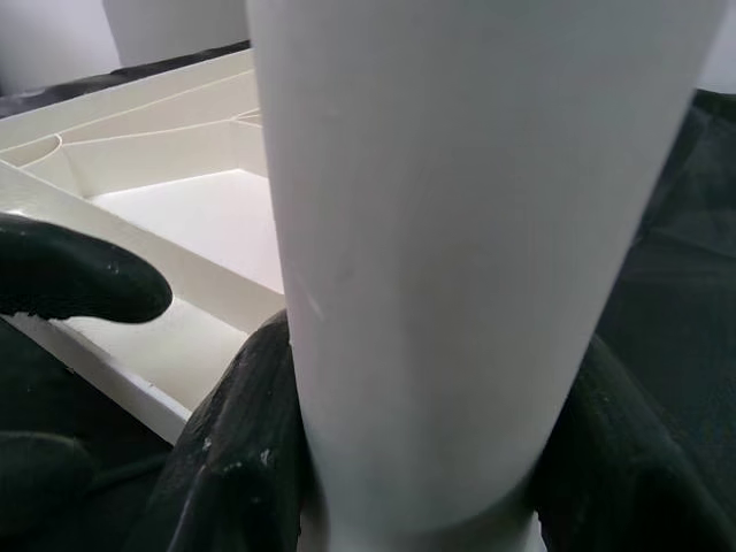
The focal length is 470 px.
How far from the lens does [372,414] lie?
0.053 meters

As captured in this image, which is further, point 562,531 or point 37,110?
point 37,110

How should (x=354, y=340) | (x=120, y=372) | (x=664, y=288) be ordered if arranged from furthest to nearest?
(x=664, y=288) → (x=120, y=372) → (x=354, y=340)

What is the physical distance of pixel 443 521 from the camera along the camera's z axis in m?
0.059

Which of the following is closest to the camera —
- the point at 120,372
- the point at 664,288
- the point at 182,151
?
the point at 120,372

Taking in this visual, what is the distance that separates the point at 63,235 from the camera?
10.5 centimetres

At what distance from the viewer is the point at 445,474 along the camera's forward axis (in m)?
0.055

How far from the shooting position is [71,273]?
106mm

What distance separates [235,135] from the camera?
0.289 metres

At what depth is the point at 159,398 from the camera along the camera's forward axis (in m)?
0.126

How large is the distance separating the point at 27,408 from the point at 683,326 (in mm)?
240

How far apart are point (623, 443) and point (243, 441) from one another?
0.150 ft

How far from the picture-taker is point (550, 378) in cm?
5.3

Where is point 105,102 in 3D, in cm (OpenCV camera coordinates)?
(-15.8, -10.1, 28.0)

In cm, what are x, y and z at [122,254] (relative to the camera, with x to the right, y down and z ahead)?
(-5.6, -0.4, 10.6)

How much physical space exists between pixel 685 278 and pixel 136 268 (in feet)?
0.740

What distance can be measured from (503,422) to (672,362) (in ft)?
0.501

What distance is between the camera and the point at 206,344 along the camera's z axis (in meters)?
0.173

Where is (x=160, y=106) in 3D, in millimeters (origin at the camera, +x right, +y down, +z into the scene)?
(-134, -107, 303)

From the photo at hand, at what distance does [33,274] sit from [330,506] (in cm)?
9.1

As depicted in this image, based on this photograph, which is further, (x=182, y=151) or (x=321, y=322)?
(x=182, y=151)

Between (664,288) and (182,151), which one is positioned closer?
(664,288)
